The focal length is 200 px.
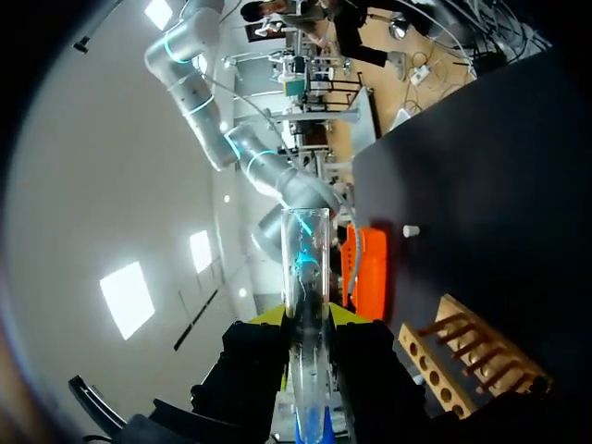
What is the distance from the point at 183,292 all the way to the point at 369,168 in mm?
2747

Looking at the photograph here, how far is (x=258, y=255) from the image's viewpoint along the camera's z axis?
546.9cm

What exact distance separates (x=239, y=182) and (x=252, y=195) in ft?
1.763

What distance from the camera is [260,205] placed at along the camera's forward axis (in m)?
5.276

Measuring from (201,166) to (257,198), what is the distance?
86.78 inches

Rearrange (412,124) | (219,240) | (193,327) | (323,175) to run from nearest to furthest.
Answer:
1. (412,124)
2. (323,175)
3. (193,327)
4. (219,240)

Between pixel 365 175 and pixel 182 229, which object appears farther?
pixel 182 229

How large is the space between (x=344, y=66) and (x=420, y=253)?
126.80 inches

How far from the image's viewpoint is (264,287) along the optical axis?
18.514 ft

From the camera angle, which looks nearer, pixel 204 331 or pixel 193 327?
pixel 193 327

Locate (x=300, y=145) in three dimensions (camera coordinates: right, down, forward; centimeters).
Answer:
(-14.1, -218.1, 465.7)

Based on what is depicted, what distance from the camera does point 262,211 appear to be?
529.8 centimetres

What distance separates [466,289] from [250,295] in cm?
573.7

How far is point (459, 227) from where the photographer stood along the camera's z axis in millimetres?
216

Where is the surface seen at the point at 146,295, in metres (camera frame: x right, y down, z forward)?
(-1.603, 0.644, 1.420)

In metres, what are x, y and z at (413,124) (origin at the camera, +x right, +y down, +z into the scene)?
(0.195, -0.195, 0.280)

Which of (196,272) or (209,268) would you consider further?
(209,268)

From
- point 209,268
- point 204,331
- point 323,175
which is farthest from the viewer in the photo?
point 209,268

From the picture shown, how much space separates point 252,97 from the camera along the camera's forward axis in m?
4.785

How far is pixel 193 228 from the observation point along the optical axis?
2838mm

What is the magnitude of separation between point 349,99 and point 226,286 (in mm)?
4166

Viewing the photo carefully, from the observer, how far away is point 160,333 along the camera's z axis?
1539 millimetres

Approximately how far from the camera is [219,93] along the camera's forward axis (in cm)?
361.9
